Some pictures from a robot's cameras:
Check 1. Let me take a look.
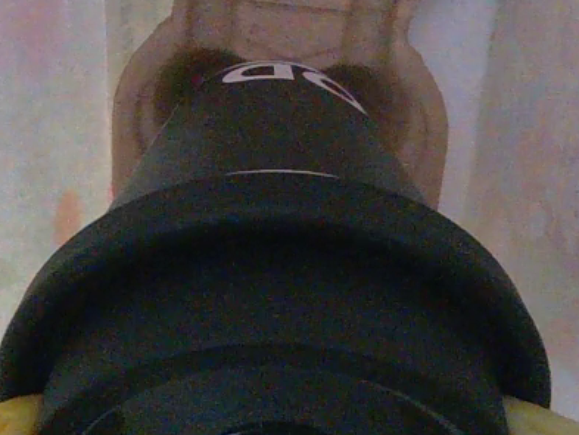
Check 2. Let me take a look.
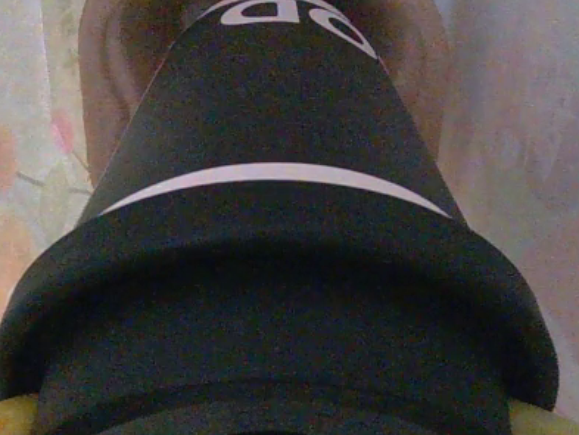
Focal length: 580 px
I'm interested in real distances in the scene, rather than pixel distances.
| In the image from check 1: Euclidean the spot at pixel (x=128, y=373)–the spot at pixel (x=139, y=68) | 125 millimetres |
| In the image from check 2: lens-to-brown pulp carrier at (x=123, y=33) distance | 166 millimetres |
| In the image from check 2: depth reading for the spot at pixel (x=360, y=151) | 91 millimetres |
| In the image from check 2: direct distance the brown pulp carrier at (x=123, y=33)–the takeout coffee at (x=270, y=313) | 126 millimetres |
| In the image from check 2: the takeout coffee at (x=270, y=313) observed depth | 69 millimetres |
